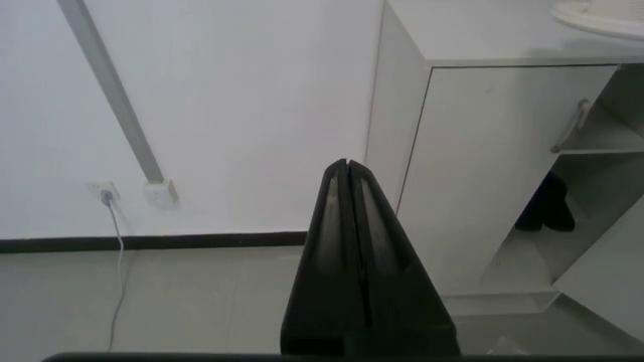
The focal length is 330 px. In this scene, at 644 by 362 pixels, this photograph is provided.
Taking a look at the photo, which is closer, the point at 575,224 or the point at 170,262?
the point at 575,224

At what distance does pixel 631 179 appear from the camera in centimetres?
72.9

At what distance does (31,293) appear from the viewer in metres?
1.101

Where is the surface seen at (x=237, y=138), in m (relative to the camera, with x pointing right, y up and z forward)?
(-0.223, 0.123, 0.897)

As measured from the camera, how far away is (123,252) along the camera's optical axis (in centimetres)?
120.1

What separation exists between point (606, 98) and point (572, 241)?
38.4 centimetres

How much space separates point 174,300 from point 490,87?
1.093 meters

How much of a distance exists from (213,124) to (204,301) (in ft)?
1.973

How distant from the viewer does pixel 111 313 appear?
1.062 metres

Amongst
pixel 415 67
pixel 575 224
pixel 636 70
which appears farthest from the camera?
pixel 575 224

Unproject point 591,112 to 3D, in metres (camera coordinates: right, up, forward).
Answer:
(0.646, 0.169, 0.775)

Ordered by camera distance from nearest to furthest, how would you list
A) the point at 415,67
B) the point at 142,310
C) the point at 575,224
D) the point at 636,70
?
the point at 415,67 → the point at 636,70 → the point at 575,224 → the point at 142,310

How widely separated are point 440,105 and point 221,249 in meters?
0.975

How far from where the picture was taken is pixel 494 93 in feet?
1.570

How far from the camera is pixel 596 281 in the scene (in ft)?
2.823

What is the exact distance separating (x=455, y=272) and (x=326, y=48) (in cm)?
64.4

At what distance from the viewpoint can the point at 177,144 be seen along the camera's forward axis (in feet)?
2.957

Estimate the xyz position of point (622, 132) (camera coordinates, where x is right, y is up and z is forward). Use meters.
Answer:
(0.669, 0.113, 0.720)

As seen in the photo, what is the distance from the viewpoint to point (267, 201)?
1.075 m

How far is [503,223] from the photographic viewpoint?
718 mm

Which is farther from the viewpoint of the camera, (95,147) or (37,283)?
(37,283)

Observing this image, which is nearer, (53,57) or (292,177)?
(53,57)

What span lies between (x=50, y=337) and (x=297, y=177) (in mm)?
912
